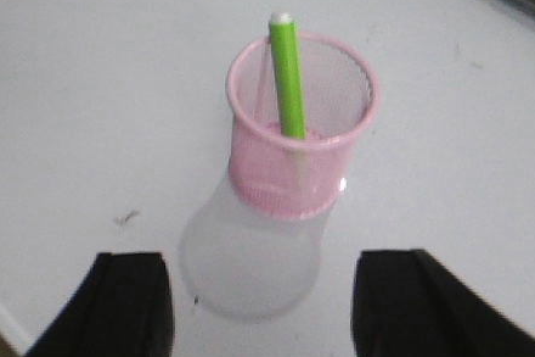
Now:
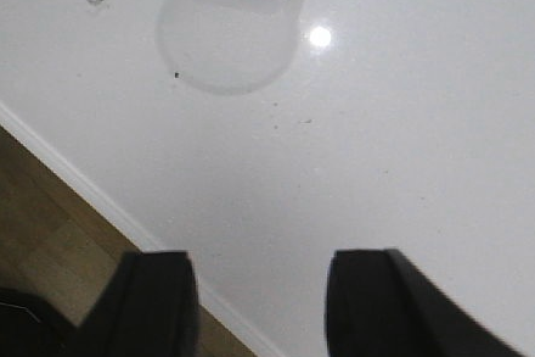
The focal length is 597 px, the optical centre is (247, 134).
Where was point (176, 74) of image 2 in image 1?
[196, 300]
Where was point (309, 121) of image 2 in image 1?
[331, 356]
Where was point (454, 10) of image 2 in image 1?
[474, 236]
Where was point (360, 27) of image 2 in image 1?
hidden
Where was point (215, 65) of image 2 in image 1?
[237, 290]
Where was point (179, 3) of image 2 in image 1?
[203, 222]
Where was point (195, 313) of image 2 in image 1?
on the gripper
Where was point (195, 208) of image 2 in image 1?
out of view
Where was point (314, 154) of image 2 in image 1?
out of view
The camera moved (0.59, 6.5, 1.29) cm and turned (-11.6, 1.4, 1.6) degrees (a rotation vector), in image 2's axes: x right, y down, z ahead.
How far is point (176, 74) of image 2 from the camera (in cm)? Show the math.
In image 1: (196, 300)
Lens distortion: small
Corrected for the turn = (196, 300) rotated by (11.6, -1.4, -1.6) degrees = (186, 177)
Shift in y = 177 - 74 = 103 px
Pixels from centre = 177 - 134 = 43 px
Depth = (focal length · move down - pixels from centre · move ahead) / shift = (597 · 6.5 - 43 · 1.29) / 103 = (3880.5 - 55.47) / 103 = 3825.03 / 103 = 37.1 cm
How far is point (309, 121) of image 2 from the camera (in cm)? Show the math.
In image 1: (331, 356)
Lens distortion: small
Corrected for the turn = (331, 356) rotated by (11.6, -1.4, -1.6) degrees = (316, 224)
Shift in y = 224 - 121 = 103 px
Pixels from centre = 224 - 134 = 90 px
Depth = (focal length · move down - pixels from centre · move ahead) / shift = (597 · 6.5 - 90 · 1.29) / 103 = (3880.5 - 116.1) / 103 = 3764.4 / 103 = 36.5 cm
